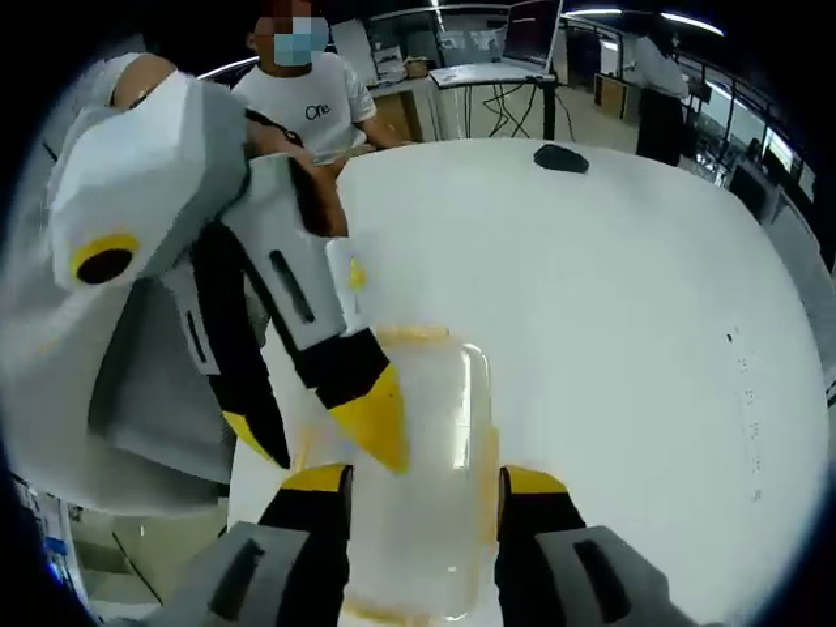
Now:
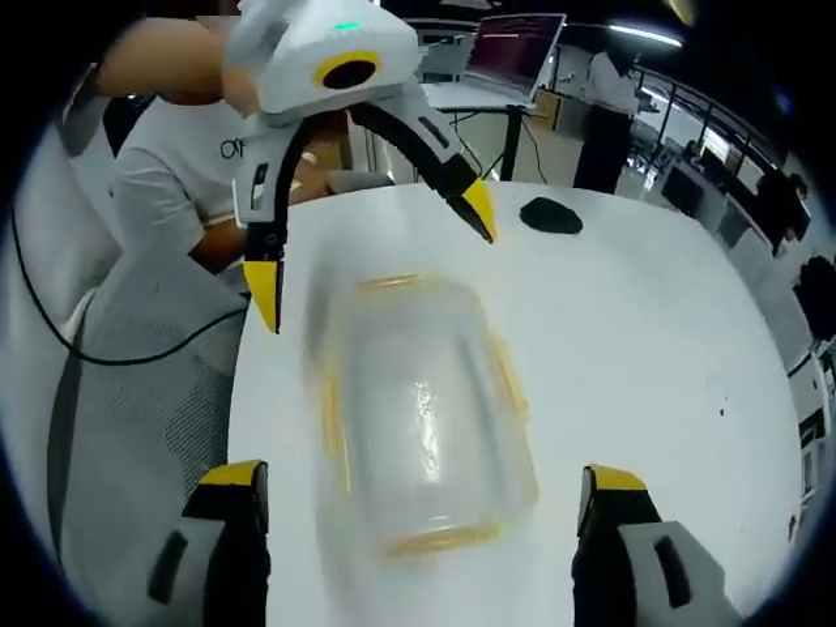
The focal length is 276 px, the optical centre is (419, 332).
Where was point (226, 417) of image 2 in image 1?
hidden
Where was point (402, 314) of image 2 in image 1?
[423, 210]
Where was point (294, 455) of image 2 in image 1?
hidden
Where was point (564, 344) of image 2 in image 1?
[548, 234]
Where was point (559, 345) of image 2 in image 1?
[543, 234]
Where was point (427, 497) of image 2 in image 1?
[411, 312]
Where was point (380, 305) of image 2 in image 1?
[409, 206]
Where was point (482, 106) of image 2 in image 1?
[507, 78]
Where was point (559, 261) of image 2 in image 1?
[560, 188]
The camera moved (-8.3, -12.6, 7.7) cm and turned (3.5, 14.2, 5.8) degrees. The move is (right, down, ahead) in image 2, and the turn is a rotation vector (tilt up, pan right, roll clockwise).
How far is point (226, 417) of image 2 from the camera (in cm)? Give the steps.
In image 1: hidden, so can't triangulate
Estimated depth ≈ 23.4 cm
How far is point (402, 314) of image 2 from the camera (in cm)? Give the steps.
In image 1: (423, 210)
Lens distortion: too large to triangulate
Estimated depth ≈ 28.1 cm
